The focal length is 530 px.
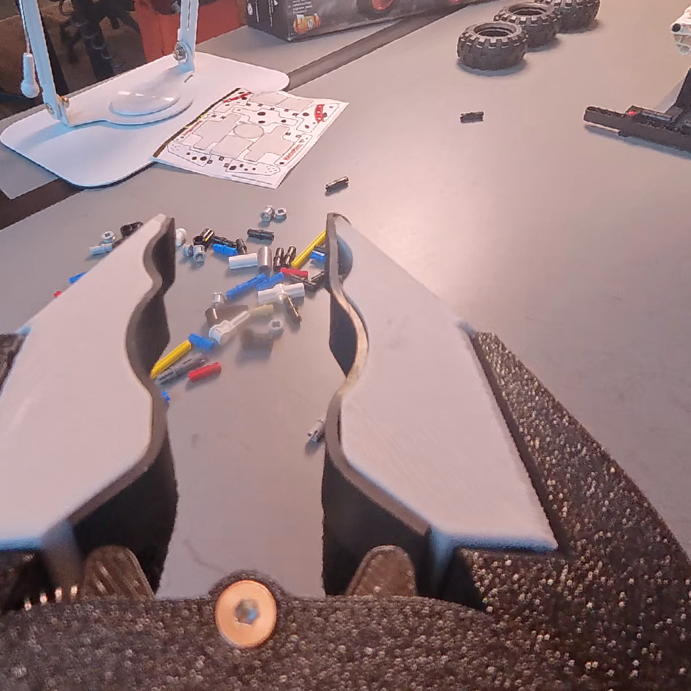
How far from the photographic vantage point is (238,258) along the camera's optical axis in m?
0.286

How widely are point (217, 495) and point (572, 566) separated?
6.32 inches

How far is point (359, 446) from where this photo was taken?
7.8 cm

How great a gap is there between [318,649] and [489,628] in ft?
0.055

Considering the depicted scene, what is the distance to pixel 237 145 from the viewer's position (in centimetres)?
36.8

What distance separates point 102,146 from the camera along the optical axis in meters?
0.378

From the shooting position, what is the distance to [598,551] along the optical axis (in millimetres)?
71

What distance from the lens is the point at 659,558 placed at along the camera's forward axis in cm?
7.2

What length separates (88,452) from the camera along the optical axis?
0.070 metres

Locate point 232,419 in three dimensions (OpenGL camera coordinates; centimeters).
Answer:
(-5.1, -3.0, -22.9)

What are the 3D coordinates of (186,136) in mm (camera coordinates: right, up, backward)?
(-124, 161, -374)

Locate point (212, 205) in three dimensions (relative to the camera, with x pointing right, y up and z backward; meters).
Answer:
(-0.090, 0.093, -0.330)

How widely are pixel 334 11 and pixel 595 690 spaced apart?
0.590m

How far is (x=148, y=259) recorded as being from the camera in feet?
0.354

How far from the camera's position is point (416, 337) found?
9.8 centimetres
